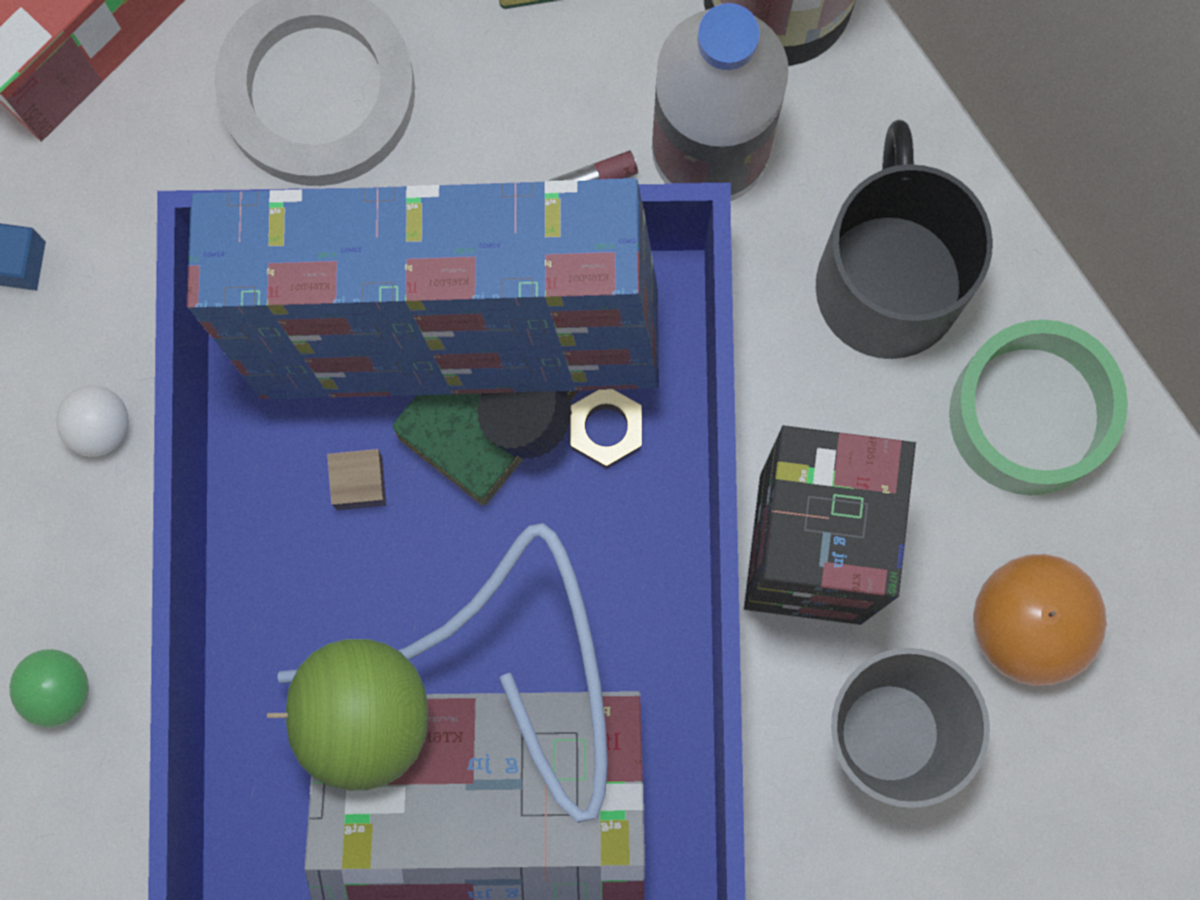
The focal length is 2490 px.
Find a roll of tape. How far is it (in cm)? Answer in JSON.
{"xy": [336, 153], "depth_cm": 140.5}
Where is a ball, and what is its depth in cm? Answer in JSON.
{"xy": [92, 420], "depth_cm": 136.7}
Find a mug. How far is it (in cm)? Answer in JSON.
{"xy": [902, 255], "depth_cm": 141.6}
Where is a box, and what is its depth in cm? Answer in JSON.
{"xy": [830, 525], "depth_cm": 121.4}
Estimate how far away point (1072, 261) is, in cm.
142.1
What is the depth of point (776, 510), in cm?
121.5
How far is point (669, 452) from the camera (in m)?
1.401
